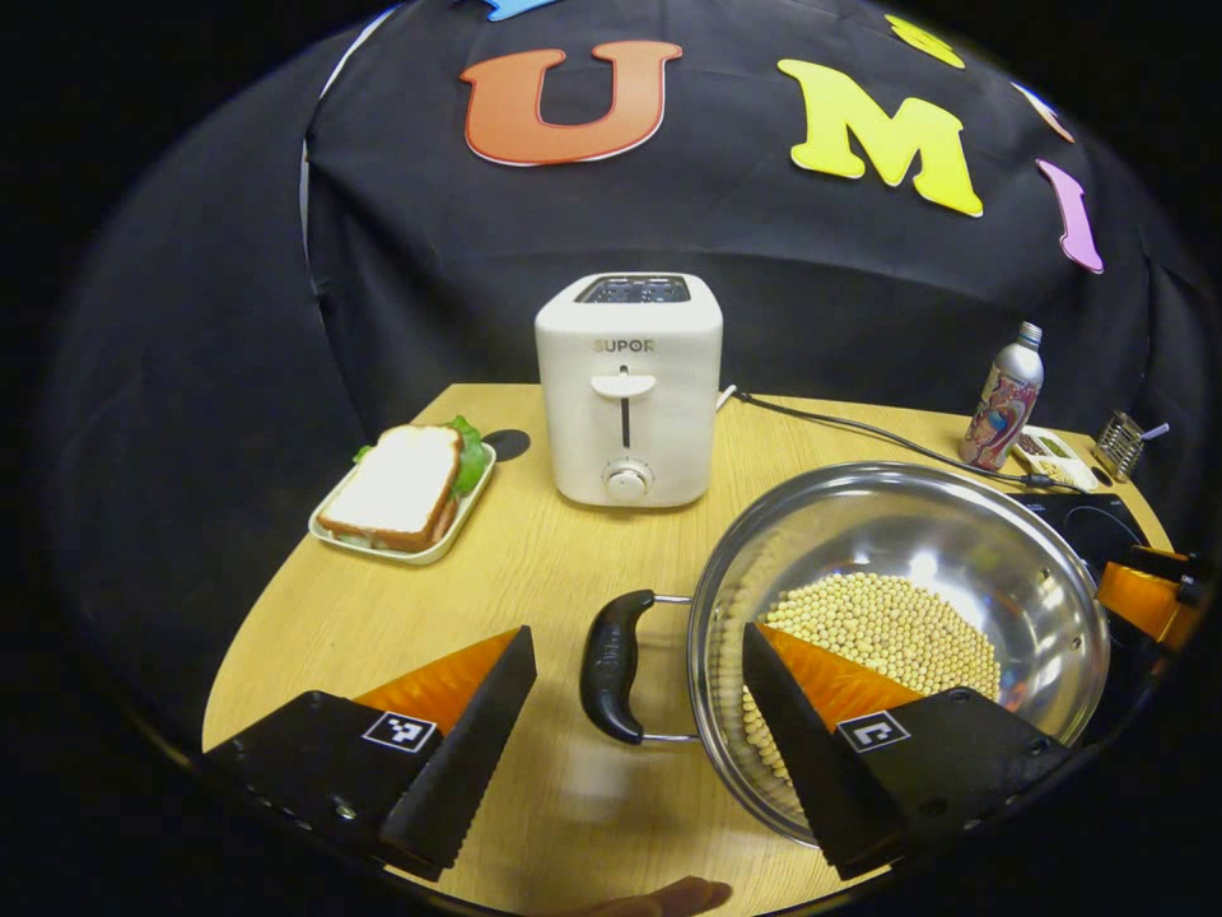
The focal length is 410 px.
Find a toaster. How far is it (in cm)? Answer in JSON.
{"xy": [628, 382], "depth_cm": 23.0}
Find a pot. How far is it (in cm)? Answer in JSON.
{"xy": [899, 623], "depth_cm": 20.1}
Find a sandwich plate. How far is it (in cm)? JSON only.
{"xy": [402, 492], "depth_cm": 25.9}
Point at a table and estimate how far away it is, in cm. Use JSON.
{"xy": [498, 587], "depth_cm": 23.9}
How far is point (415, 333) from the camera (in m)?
0.493
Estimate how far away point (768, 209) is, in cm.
42.4
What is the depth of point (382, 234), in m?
0.385
